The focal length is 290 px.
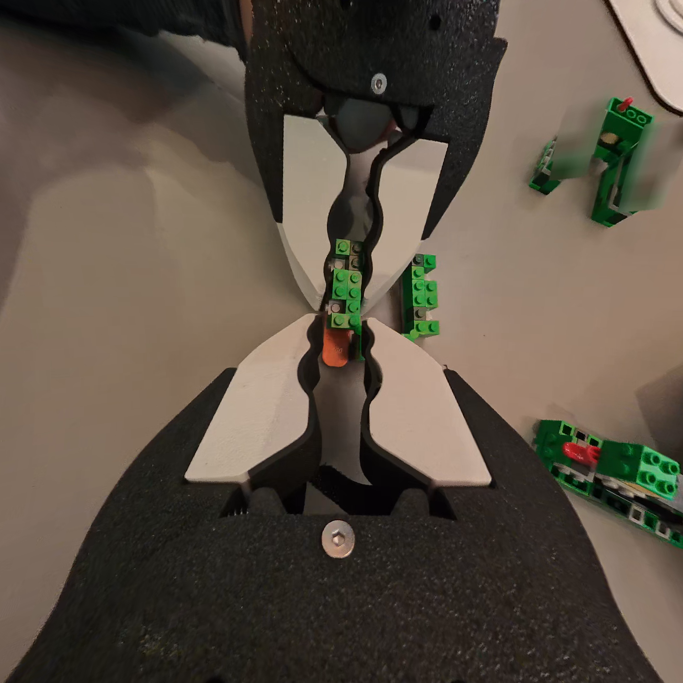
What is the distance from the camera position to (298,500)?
153 millimetres

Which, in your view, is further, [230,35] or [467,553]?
[230,35]

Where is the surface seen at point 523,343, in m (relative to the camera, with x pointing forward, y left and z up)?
(0.188, -0.119, -0.001)

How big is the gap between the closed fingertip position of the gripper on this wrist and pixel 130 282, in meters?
0.13

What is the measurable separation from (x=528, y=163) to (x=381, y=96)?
0.18m

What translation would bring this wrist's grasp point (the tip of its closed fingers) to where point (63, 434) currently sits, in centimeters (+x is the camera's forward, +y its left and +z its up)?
(0.5, 14.4, -5.8)

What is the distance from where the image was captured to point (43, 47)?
0.637ft

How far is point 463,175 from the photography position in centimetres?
12.6

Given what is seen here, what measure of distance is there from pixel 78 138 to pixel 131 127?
0.106ft

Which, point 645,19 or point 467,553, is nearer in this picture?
point 467,553

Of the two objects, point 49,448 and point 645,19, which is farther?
point 645,19

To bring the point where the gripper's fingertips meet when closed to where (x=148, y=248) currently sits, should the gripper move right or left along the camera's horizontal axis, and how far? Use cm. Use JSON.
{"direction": "left", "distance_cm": 11.7}

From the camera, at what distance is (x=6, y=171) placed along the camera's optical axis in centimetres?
17.4

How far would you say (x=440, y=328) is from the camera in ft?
0.60

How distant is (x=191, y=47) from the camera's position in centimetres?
20.8

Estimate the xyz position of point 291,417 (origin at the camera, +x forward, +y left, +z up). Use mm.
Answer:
(76, 13, -20)

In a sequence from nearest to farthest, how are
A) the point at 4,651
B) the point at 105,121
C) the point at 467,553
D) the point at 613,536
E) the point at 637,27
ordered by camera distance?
the point at 467,553 < the point at 4,651 < the point at 613,536 < the point at 105,121 < the point at 637,27

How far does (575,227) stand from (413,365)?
0.21 meters

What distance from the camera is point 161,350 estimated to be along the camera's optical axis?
0.532 ft

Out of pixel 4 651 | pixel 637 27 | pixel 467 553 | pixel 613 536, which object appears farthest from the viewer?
pixel 637 27

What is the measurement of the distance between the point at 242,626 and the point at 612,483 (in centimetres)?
15.9

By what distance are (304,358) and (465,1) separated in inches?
4.99

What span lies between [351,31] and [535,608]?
152mm

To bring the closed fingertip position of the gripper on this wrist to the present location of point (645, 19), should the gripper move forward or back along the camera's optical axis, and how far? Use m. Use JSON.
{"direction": "forward", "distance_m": 0.120}

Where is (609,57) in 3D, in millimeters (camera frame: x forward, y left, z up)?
(254, -238, 252)

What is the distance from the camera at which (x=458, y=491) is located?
6.1cm

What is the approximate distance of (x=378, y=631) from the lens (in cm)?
4.0
